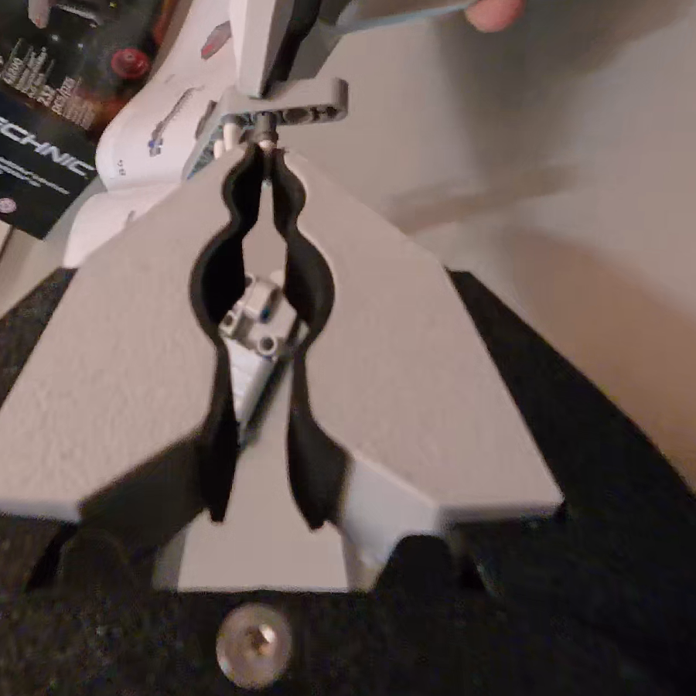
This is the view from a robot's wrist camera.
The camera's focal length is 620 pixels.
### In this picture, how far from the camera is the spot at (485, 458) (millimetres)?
Maybe 76 mm.

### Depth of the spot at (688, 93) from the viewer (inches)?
6.3 in or so.

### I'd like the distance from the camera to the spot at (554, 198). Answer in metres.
About 0.175 m.

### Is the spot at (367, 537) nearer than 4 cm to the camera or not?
No.

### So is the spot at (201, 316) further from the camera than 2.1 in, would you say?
Yes.

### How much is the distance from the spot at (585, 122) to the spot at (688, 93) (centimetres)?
I get 2.5 cm.

